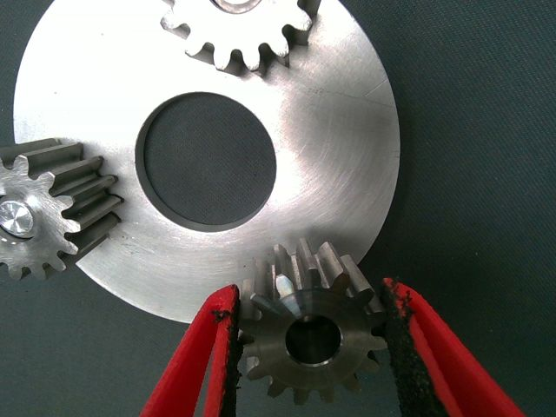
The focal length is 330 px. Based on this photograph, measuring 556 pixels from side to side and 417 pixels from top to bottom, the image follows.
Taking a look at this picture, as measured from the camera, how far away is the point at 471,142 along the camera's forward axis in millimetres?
123

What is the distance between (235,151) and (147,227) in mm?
45

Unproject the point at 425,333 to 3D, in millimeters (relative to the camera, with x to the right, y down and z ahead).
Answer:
(32, 29, 74)

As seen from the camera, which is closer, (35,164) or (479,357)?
(35,164)

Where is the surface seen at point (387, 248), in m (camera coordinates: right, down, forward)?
(0.042, 0.018, 0.134)

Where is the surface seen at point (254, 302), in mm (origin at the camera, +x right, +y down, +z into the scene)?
(-7, 25, 85)

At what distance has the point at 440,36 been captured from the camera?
4.44 inches

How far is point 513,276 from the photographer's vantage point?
0.137 m

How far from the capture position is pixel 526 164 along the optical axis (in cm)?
12.5

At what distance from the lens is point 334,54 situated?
107mm

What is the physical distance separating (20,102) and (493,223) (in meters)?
0.179

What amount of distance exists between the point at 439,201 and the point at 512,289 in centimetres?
5.3

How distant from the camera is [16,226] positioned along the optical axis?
9.8cm

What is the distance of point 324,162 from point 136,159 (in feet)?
0.221

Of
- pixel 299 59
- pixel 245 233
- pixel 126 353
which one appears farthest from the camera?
pixel 126 353

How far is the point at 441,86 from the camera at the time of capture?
4.62 inches

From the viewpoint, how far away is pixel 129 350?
150 mm

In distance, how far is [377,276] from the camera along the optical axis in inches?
5.39

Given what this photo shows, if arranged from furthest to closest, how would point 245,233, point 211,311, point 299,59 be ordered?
1. point 245,233
2. point 299,59
3. point 211,311

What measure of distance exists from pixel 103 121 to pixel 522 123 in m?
0.150

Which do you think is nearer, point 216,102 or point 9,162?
point 9,162

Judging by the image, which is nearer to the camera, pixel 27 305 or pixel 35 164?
pixel 35 164

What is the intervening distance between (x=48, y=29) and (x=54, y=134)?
0.109 feet
